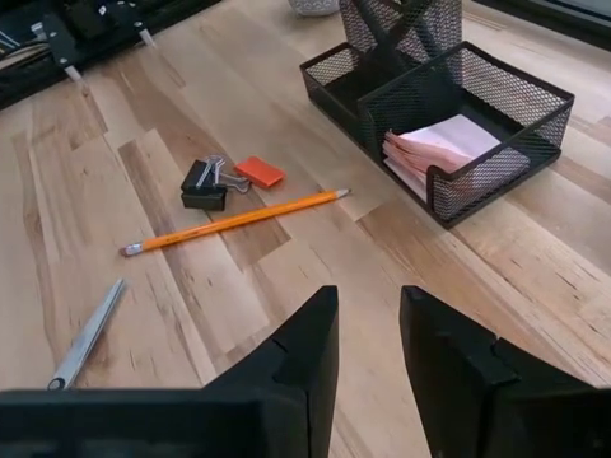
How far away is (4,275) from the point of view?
373 mm

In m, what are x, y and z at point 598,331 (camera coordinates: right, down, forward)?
(0.161, 0.056, 0.214)

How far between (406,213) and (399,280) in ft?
0.182

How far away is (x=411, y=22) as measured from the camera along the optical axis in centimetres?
30.7

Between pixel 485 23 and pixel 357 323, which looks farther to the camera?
pixel 485 23

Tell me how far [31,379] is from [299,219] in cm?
21.5

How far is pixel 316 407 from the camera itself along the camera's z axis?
6.6cm

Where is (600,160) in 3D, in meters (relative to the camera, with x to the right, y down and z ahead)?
(0.209, -0.048, 0.277)

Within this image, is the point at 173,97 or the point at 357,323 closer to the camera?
the point at 357,323

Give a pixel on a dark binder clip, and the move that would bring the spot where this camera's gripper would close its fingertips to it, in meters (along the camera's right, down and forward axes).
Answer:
(204, 182), offset (-0.103, -0.058, 0.249)

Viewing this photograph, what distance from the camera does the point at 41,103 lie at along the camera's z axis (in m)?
0.561

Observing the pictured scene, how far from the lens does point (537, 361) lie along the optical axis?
6.4cm

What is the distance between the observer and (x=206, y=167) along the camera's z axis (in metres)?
0.365

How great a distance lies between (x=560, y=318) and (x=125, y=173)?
1.270 ft

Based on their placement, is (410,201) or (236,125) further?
(236,125)

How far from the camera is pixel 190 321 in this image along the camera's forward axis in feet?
0.951

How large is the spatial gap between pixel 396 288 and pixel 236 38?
0.417 m

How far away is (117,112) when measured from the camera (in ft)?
1.629

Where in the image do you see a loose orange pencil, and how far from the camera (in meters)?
[234, 219], 0.331 meters
